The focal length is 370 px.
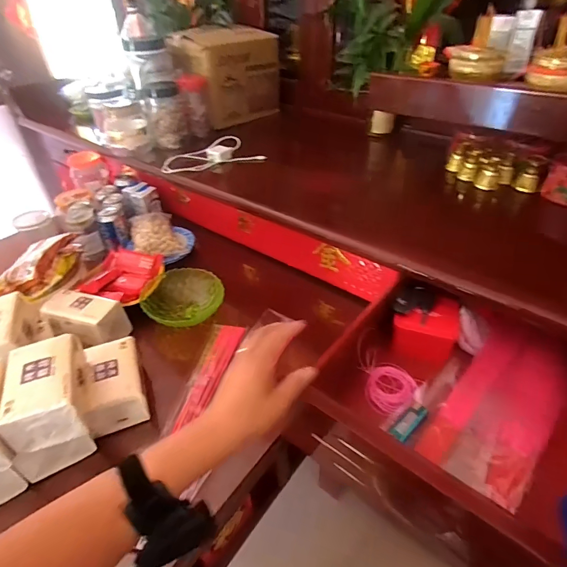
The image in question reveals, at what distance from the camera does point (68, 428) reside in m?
0.486

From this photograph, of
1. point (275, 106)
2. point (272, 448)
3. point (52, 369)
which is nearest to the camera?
point (52, 369)

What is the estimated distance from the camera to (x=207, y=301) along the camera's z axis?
2.583 feet

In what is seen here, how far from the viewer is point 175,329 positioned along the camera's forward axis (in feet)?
2.542

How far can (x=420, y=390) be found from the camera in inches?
21.81

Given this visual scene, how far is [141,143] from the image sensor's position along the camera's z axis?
0.987 meters

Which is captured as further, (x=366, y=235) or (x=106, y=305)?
(x=366, y=235)

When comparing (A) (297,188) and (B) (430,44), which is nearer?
(B) (430,44)

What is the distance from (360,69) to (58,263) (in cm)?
81.2

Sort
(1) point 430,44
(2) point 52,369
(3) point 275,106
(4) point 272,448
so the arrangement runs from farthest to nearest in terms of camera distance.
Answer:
(3) point 275,106, (1) point 430,44, (4) point 272,448, (2) point 52,369

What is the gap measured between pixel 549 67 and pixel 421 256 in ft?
1.934

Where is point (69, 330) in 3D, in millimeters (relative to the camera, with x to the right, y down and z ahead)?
(-395, 87, 687)

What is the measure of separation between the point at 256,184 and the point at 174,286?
2.183 ft

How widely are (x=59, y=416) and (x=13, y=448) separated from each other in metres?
0.078

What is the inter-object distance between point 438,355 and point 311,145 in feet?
3.166

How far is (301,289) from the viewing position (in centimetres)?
96.5

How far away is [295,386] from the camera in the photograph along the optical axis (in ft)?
1.230

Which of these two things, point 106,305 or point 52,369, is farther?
point 106,305

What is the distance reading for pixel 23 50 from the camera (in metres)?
2.082

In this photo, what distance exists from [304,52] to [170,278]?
803mm

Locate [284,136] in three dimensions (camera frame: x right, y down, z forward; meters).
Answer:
(0.004, -0.506, 1.281)

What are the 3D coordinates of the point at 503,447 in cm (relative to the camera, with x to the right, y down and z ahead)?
(28.3, 21.1, 47.9)

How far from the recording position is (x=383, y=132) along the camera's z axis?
3.290ft
